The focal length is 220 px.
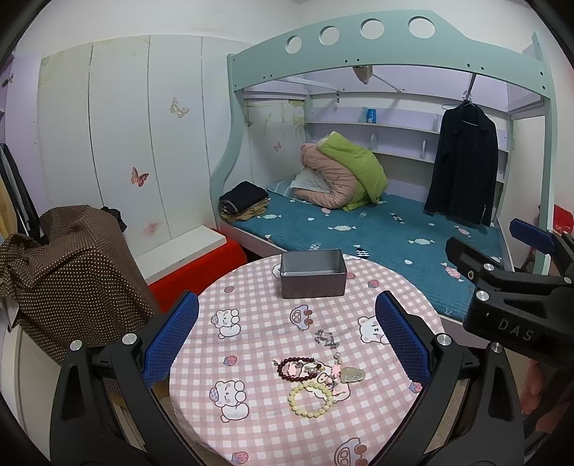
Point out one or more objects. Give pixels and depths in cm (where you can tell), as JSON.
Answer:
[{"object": "teal bunk bed", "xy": [387, 229], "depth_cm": 126.8}, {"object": "red stool", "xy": [201, 265], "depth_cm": 123.4}, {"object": "silver chain", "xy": [327, 339]}, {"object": "round pink-checked table", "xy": [258, 423]}, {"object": "cream bead bracelet", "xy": [311, 399]}, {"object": "dark red bead bracelet", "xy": [291, 369]}]

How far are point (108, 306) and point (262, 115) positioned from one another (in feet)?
5.611

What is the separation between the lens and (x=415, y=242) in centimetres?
111.6

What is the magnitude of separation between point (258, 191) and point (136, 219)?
2.850ft

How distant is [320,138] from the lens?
6.734 feet

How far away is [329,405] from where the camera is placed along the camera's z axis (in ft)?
0.831

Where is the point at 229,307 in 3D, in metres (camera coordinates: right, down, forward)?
(-0.130, 0.171, 0.461)

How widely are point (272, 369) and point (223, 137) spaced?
5.033 ft

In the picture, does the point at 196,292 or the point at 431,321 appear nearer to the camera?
the point at 431,321

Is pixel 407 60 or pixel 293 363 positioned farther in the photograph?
pixel 407 60

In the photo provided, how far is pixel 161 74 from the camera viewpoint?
95.1cm

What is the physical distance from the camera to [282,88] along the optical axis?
165.0 cm

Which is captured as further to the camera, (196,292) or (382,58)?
(196,292)

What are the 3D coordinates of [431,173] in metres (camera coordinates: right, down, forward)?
(1.177, -0.469, 1.484)

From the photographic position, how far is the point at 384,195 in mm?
1771

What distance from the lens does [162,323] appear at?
0.257 feet

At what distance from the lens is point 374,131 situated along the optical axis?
165.7cm

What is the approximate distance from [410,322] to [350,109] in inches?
81.29
